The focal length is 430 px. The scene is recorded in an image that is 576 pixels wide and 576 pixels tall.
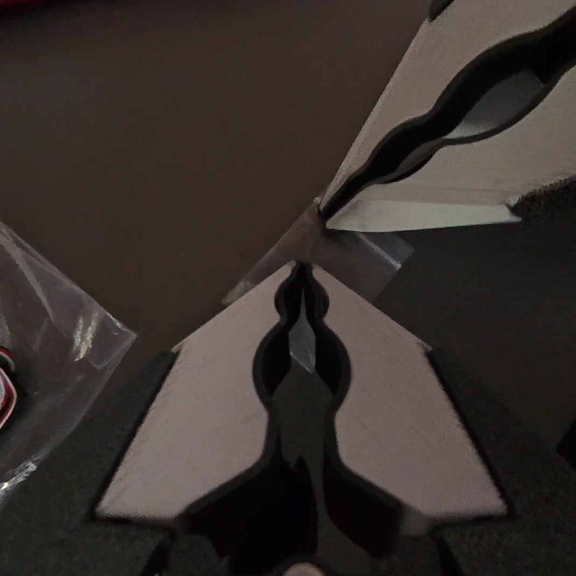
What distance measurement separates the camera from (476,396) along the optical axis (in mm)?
81

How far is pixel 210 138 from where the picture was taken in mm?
163

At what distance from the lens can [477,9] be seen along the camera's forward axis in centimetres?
11.1

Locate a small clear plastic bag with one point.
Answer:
(358, 257)

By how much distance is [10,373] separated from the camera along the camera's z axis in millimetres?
140

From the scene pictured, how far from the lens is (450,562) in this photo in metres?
0.056

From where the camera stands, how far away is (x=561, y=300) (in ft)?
0.522

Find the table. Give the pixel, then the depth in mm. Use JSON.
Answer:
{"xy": [185, 106], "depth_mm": 165}
